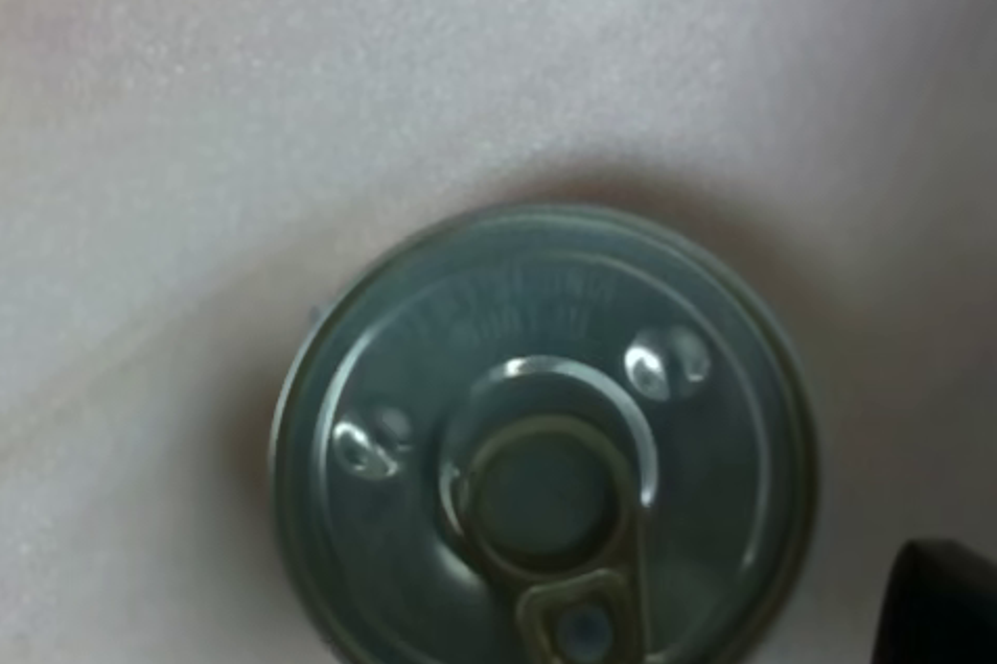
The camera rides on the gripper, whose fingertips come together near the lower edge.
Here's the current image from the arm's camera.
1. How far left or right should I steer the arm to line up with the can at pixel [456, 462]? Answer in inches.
right 0.5
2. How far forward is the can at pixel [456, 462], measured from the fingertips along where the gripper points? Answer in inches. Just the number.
1.8
